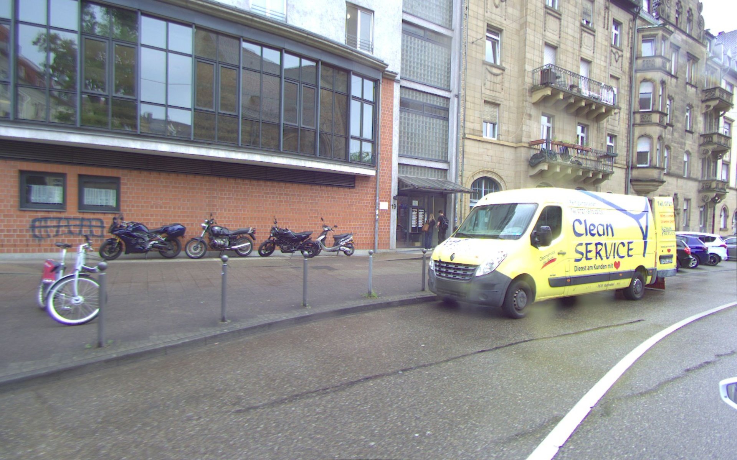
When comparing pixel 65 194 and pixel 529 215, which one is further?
pixel 65 194

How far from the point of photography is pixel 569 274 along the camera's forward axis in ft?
24.7

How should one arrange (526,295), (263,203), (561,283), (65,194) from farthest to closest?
1. (263,203)
2. (65,194)
3. (561,283)
4. (526,295)

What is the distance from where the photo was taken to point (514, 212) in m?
8.72

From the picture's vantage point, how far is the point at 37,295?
569 cm

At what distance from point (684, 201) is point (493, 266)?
34.2 metres

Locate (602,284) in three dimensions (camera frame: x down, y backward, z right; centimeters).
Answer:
(112, -848, 520)

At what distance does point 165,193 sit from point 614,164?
2658cm

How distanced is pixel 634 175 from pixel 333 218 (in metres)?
22.6

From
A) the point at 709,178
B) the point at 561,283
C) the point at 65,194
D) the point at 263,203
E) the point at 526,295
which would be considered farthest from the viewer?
the point at 709,178

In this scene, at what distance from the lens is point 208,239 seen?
1193cm

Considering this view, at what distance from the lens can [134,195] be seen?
1137cm

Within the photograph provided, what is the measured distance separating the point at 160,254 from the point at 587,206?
36.8ft

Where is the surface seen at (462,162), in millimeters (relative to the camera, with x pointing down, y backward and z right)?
(-3242, -18169, 4375)

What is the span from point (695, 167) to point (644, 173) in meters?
10.6

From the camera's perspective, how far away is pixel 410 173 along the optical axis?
17209mm

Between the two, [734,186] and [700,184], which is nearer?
[700,184]

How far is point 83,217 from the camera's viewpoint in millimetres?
10778

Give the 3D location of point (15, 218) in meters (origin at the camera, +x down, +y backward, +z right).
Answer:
(-0.37, -10.03, -9.46)

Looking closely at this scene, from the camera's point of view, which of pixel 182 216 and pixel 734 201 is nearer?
pixel 182 216

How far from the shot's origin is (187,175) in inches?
476

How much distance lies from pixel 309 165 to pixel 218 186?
3.33 m

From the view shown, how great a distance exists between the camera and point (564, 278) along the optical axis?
24.1 ft
